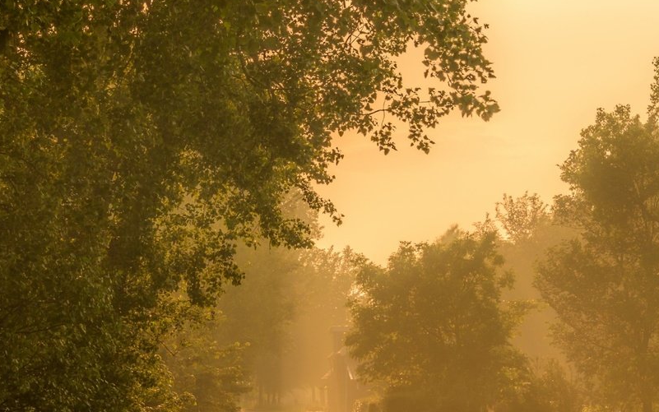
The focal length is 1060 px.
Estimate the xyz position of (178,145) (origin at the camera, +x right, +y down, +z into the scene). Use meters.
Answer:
(-2.79, -1.12, 20.18)

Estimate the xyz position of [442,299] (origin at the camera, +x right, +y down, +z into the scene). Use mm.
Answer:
(5786, 4810, 53939)

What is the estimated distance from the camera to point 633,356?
173 feet

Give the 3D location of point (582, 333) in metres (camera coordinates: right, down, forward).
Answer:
(13.73, 6.90, 56.36)

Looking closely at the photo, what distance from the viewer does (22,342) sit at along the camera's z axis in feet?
53.6

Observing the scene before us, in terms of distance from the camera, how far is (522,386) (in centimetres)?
5010

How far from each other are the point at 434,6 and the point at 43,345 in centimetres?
800

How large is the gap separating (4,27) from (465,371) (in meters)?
39.7

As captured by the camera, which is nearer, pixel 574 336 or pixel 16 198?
pixel 16 198

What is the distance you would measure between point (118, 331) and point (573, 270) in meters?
41.1

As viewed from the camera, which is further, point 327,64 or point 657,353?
point 657,353

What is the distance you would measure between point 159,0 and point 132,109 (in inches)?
73.8

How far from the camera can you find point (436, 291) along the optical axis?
54140mm

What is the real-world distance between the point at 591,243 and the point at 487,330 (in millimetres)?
7797

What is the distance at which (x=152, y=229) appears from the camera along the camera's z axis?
20285 mm

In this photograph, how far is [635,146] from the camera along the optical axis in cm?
5270

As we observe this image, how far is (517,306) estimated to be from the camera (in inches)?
2202

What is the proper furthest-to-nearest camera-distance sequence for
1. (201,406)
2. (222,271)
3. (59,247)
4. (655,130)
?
(655,130)
(201,406)
(222,271)
(59,247)

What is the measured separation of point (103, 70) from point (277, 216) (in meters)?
5.31

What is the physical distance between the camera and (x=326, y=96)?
20365 millimetres

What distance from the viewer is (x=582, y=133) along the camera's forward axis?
5461 centimetres

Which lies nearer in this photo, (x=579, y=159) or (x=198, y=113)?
(x=198, y=113)

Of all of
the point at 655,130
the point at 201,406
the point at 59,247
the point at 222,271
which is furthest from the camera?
the point at 655,130
